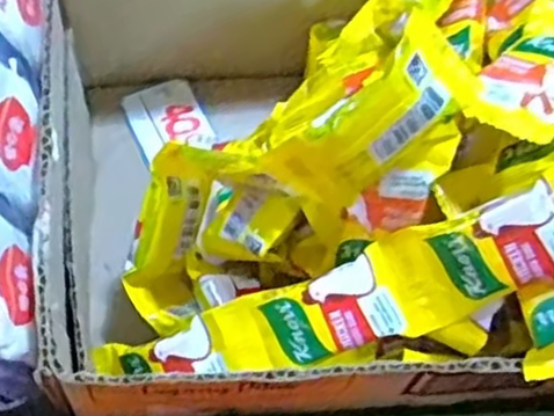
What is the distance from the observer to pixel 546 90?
279 millimetres

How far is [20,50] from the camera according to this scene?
0.304 meters

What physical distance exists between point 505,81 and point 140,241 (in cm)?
14.5

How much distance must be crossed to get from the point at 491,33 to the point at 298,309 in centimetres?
14.0

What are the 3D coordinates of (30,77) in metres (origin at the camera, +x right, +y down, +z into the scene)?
(-0.095, -0.050, 0.306)

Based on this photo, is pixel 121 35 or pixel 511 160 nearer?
pixel 511 160

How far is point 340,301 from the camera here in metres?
0.276

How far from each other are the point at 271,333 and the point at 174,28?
162mm

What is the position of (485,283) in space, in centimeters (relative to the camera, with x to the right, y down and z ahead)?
(6.8, 2.5, 26.4)

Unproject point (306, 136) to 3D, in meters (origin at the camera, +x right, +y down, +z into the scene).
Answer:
(0.009, -0.022, 0.253)

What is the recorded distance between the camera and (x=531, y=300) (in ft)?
0.876

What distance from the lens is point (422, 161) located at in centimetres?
27.2

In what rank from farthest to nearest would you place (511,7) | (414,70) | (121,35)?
(121,35) → (511,7) → (414,70)

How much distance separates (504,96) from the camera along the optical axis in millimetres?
281

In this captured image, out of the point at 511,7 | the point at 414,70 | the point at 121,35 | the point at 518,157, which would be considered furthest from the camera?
the point at 121,35

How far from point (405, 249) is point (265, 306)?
0.173ft

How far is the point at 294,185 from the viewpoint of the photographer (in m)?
0.273

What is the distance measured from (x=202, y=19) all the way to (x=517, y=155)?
0.534 ft

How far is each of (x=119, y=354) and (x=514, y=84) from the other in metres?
0.175

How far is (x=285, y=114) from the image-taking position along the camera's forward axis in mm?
303

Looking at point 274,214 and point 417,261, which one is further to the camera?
point 274,214

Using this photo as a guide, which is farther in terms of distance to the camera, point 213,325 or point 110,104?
point 110,104

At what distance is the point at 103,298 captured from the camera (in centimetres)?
33.5
